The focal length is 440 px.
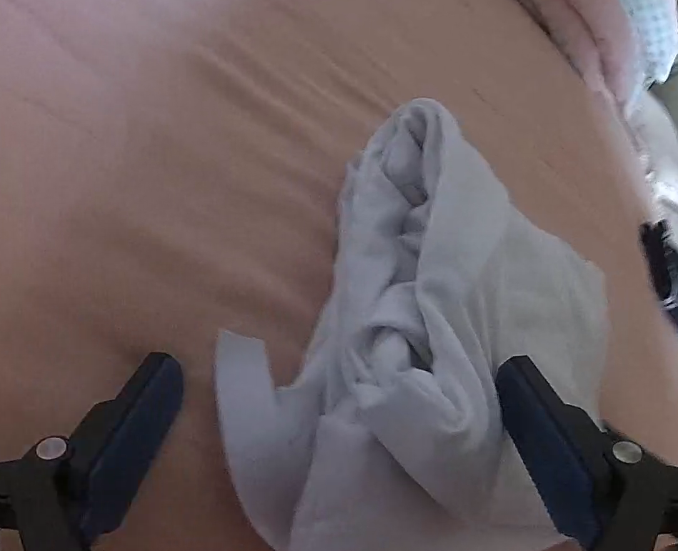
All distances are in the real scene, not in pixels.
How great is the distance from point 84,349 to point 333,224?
104 millimetres

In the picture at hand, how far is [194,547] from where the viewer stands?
101 millimetres

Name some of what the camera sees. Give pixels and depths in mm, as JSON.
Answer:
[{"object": "pink bed", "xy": [57, 147], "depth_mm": 115}, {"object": "folded white garment", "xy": [436, 319], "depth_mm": 103}]

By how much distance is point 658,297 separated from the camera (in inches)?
17.40

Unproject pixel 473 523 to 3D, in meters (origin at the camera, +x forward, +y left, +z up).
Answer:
(0.100, -0.035, -0.067)

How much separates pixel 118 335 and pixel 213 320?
0.030m

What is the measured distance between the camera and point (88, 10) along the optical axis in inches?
5.32

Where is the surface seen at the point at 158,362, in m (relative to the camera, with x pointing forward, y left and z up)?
(0.102, 0.045, -0.022)

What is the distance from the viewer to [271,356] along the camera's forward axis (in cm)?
13.7

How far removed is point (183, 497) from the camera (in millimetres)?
105

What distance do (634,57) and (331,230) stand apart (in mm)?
804

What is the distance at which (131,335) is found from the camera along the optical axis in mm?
113

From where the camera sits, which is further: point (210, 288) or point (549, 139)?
point (549, 139)

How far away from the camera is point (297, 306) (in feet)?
0.491

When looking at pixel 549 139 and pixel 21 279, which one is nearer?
pixel 21 279

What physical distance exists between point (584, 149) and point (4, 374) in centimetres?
55.4

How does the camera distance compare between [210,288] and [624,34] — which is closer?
[210,288]

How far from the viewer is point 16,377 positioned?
0.090 metres
